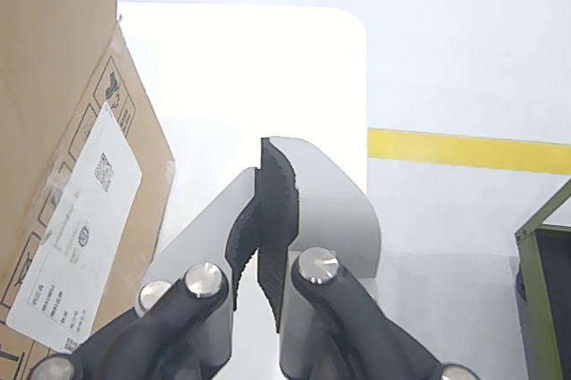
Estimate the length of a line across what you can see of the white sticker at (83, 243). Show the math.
Real size ~ 12.6 cm
Edge pixels: (40, 342), (127, 143)
Apparent size = sqrt((127 - 40)**2 + (342 - 143)**2) = 217 px
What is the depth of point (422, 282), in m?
0.925
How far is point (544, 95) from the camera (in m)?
1.196
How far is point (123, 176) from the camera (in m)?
0.275
